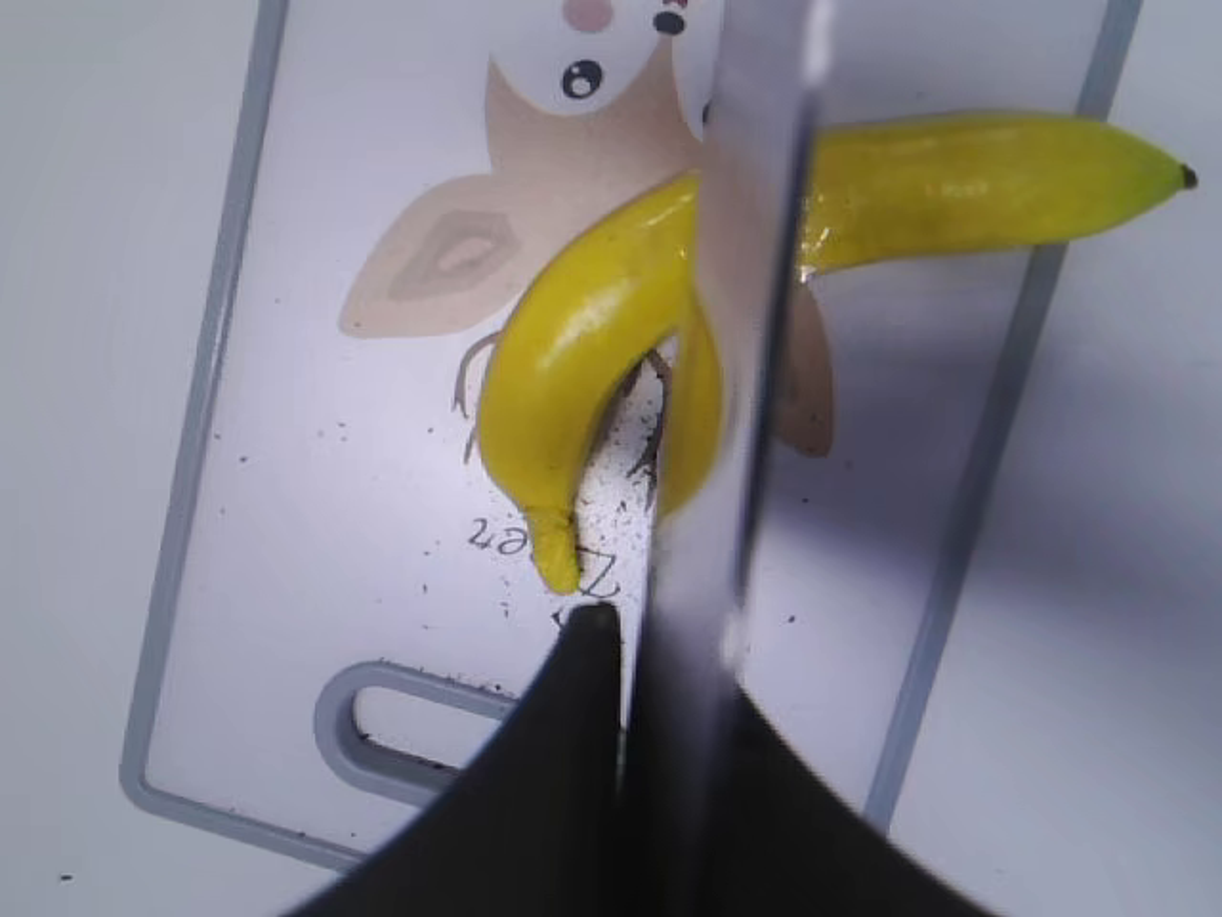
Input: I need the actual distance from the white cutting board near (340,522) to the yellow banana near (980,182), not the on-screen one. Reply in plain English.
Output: It's about 19.1 cm.
